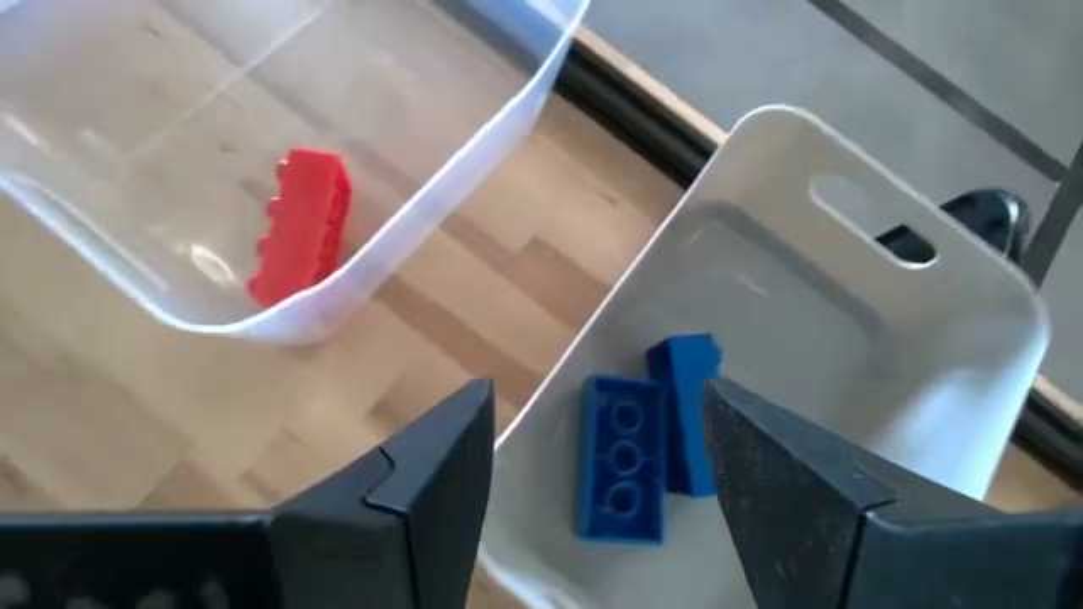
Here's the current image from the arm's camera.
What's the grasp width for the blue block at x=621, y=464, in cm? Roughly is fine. approx. 3 centimetres
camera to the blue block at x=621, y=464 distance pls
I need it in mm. approx. 224 millimetres
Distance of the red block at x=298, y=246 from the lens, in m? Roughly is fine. approx. 0.21 metres
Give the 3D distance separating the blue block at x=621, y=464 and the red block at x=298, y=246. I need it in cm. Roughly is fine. approx. 15 centimetres
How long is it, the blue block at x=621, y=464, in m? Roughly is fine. approx. 0.06 metres
